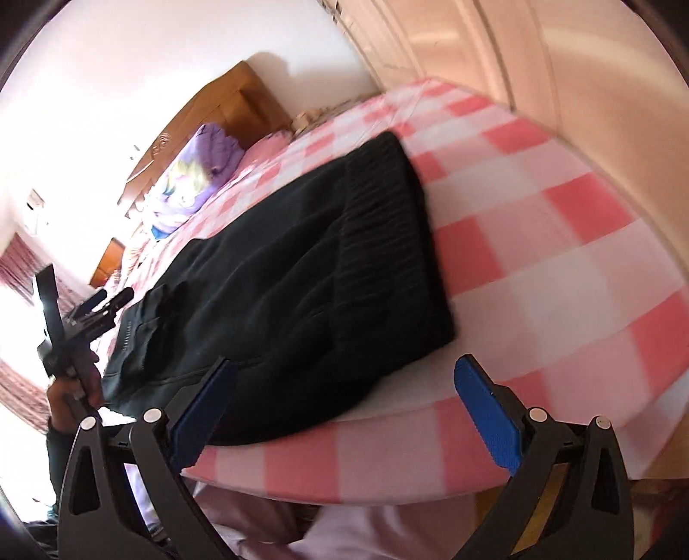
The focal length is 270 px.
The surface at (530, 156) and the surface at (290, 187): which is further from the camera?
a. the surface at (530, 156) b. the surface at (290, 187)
b
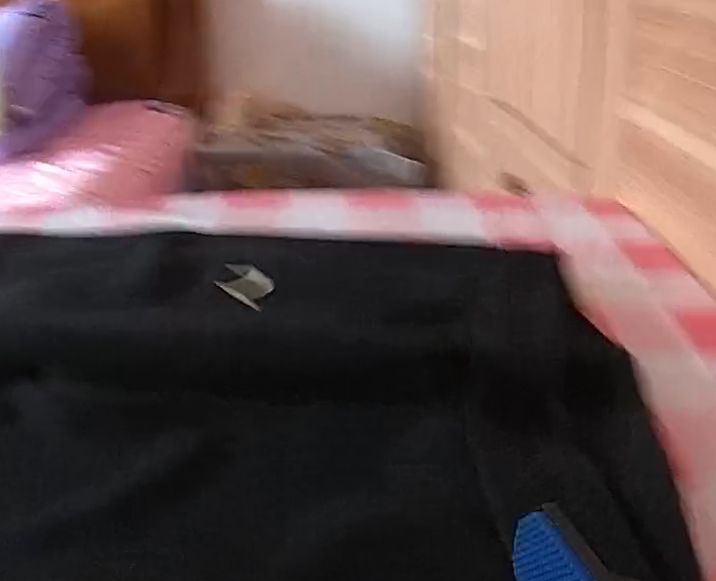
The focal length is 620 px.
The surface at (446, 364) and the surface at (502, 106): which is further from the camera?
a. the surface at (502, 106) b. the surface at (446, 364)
a
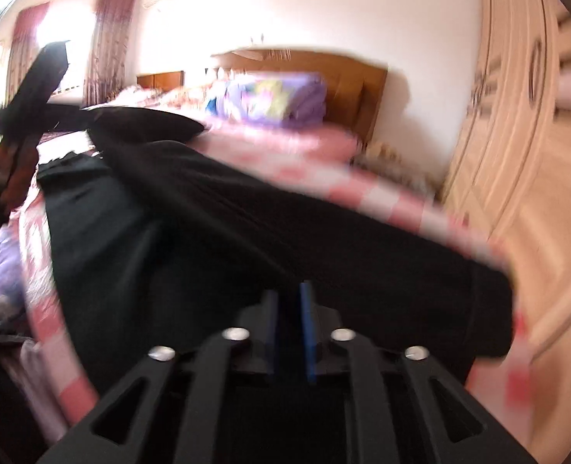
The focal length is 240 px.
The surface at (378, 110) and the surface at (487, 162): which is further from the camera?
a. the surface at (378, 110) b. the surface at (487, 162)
a
